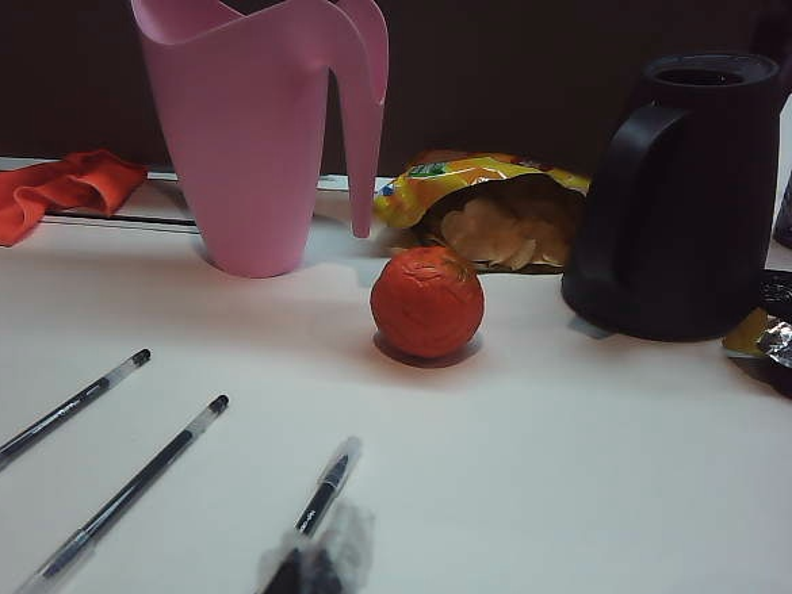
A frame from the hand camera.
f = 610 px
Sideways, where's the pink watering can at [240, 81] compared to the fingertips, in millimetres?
That's 84 millimetres to the left.
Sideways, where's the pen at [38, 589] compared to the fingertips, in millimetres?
That's 132 millimetres to the left.
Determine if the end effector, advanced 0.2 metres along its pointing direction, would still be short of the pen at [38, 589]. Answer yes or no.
No.
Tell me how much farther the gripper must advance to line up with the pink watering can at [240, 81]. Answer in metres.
Close to 0.38 metres.
